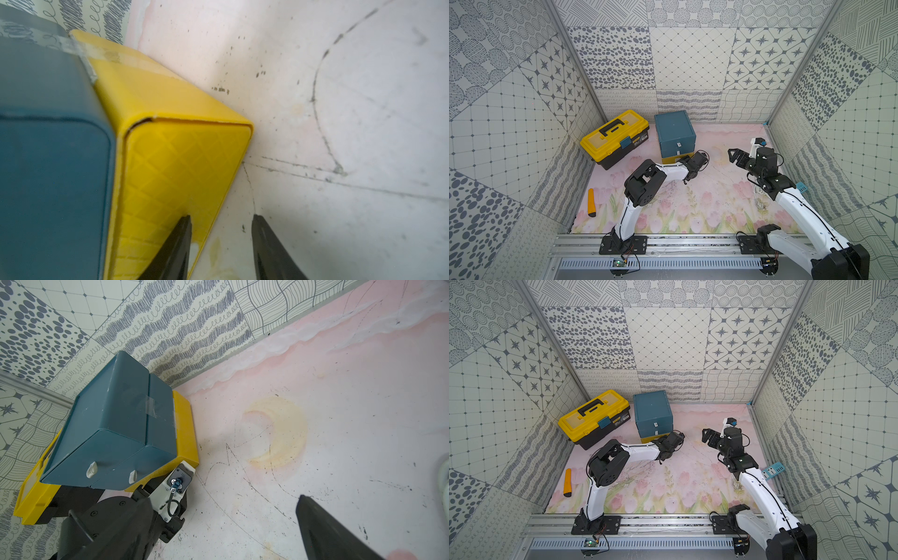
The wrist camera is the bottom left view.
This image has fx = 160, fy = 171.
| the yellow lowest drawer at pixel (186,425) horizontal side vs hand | Left. |
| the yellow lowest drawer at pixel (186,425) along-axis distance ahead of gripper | 29.7 cm. |
